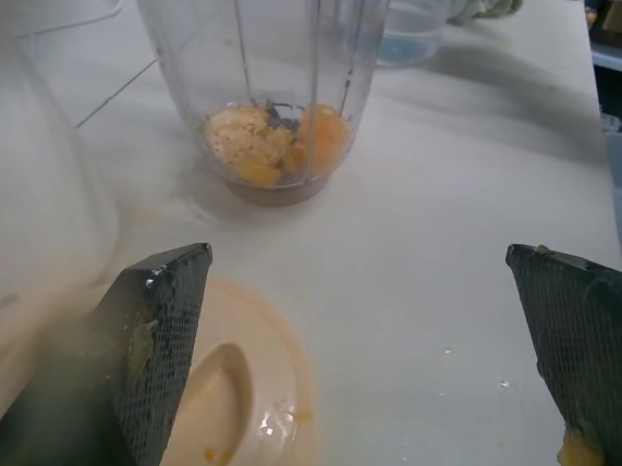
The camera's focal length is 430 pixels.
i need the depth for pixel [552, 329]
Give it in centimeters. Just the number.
8.1
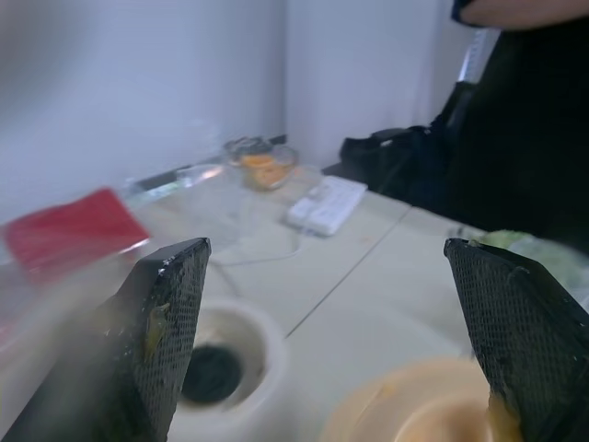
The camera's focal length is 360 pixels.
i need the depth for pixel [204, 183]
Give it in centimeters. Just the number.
57.7
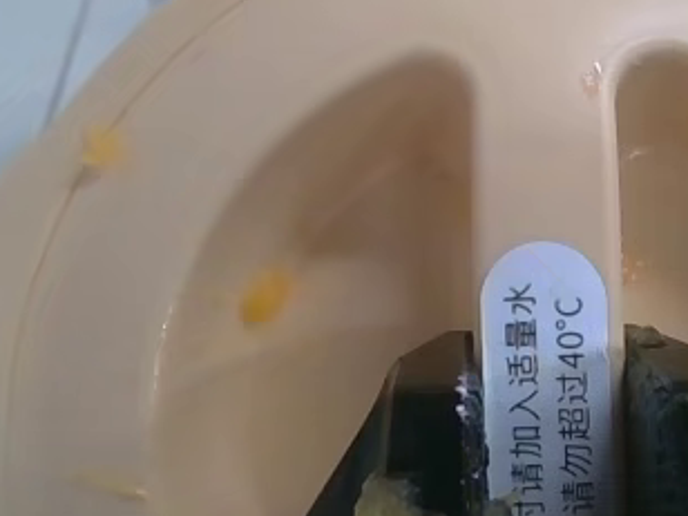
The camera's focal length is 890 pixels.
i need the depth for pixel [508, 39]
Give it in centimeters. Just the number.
10.5
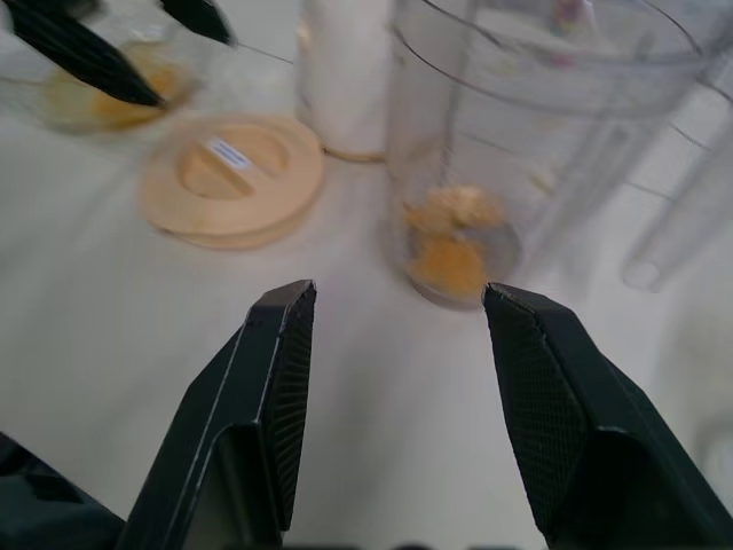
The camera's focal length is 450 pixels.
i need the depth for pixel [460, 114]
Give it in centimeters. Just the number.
17.1
